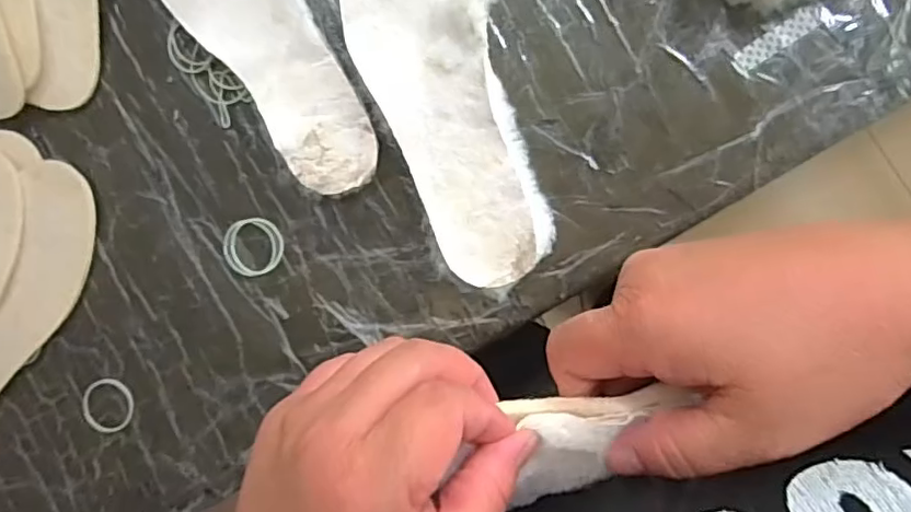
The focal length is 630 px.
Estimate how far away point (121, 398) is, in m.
0.489
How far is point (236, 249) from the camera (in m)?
0.464
